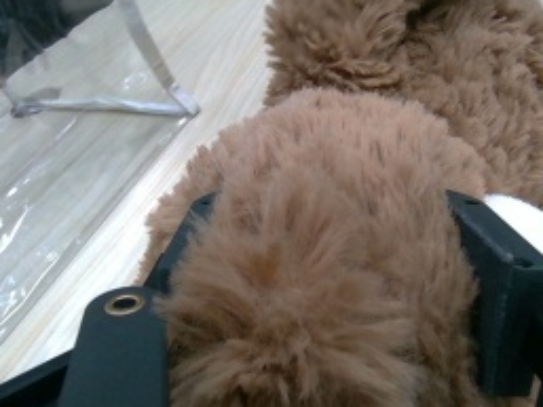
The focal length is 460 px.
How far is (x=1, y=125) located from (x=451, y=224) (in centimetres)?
43.0

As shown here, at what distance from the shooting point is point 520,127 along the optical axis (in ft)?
0.552

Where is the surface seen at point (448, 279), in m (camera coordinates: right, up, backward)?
(0.031, -0.013, -0.078)

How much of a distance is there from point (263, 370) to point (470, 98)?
0.141 metres

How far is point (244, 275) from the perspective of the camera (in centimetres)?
7.1

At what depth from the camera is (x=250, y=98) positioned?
1.133 ft

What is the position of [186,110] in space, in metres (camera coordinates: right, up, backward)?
(-0.063, 0.069, -0.344)

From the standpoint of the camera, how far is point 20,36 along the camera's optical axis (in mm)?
335

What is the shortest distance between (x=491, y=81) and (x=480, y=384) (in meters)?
0.132

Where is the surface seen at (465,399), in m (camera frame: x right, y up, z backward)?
(0.032, -0.032, -0.074)

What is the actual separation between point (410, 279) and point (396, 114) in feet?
0.138

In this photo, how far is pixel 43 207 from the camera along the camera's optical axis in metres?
0.312

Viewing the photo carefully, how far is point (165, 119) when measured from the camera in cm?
35.2

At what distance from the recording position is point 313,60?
6.57 inches

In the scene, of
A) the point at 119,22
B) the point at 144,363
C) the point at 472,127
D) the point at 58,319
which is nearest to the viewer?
the point at 144,363

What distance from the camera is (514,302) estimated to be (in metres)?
0.070

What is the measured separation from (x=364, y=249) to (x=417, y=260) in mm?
10

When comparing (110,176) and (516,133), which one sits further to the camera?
(110,176)

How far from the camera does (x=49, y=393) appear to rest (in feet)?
0.220

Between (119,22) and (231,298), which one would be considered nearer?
(231,298)

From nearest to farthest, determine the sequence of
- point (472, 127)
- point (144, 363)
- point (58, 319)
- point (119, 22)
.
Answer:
point (144, 363) < point (472, 127) < point (58, 319) < point (119, 22)

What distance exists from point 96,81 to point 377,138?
1.023 ft

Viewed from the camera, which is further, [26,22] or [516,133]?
[26,22]
